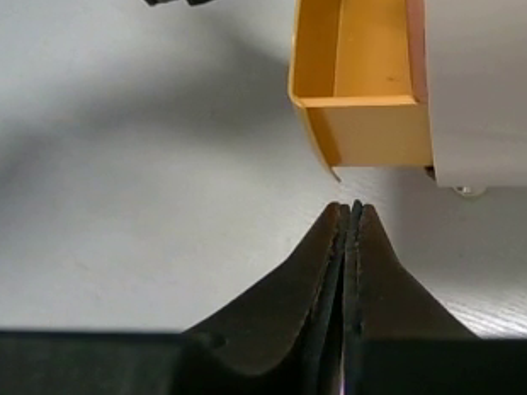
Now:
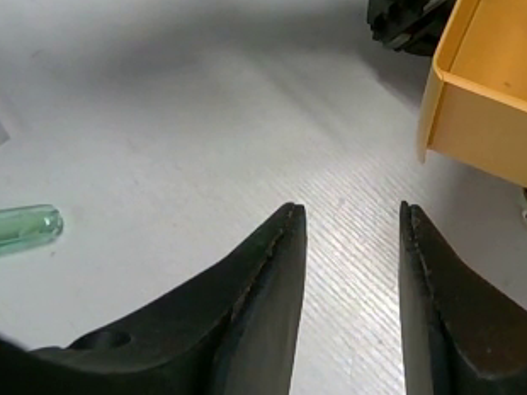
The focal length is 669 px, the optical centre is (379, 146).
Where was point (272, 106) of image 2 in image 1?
[196, 178]
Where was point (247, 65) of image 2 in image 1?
[160, 150]
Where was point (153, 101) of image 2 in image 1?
[86, 217]
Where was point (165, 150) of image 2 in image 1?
[112, 258]
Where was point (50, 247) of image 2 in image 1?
hidden
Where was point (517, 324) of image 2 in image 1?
on the gripper
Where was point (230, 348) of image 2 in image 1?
on the gripper
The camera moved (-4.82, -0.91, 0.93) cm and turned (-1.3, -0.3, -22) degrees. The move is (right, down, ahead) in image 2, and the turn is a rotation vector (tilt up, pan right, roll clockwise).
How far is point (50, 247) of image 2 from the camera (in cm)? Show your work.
Same point in image 1: hidden, so can't triangulate
Depth by eye ≈ 39.3 cm
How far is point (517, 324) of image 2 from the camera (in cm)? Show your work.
Same point in image 1: it moves with the camera, so can't triangulate
Depth by eye ≈ 8.4 cm
